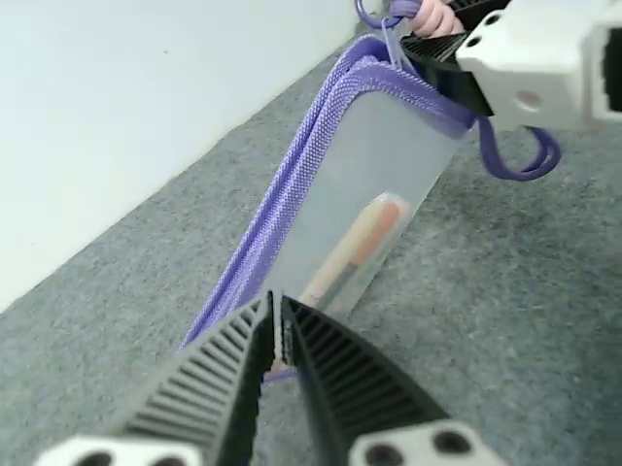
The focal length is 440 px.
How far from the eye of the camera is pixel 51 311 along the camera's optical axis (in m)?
0.443

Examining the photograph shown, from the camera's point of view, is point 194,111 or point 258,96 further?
point 258,96

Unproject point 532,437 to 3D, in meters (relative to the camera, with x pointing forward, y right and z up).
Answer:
(0.264, 0.133, -0.122)

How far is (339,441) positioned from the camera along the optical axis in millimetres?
78

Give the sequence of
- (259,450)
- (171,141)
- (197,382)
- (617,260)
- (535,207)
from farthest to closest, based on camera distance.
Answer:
(171,141), (535,207), (617,260), (259,450), (197,382)

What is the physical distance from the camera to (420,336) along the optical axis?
32.6 cm

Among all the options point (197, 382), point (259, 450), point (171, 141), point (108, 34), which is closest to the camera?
point (197, 382)

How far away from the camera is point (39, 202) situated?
0.451 metres

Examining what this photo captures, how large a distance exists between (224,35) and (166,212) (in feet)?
0.740

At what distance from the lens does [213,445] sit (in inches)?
3.05

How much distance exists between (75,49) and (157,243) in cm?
20.4

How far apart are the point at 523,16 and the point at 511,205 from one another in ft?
0.899

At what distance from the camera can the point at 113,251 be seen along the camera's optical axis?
0.481 m

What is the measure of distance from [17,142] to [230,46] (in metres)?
0.264

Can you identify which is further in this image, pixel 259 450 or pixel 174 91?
pixel 174 91

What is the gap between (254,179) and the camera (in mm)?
506

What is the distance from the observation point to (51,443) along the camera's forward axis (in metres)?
0.341

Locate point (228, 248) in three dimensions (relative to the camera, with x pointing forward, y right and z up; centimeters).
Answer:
(43.9, -8.0, -1.5)

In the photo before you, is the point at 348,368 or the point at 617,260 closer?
the point at 348,368

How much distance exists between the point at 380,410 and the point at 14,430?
0.393 m

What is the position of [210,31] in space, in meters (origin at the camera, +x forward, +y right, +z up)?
(0.518, -0.116, 0.237)

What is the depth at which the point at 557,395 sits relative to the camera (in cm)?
27.5

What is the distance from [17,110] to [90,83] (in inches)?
2.84
